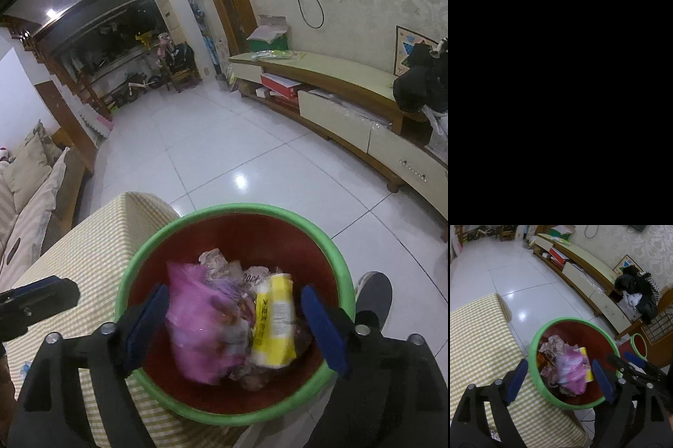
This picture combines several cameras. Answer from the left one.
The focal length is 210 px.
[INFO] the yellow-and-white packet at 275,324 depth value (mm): 196
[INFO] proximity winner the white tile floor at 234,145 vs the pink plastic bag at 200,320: pink plastic bag
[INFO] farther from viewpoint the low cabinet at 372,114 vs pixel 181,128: pixel 181,128
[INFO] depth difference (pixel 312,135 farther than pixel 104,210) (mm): 663
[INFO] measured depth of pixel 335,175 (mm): 849
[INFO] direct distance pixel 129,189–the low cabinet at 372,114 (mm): 1412
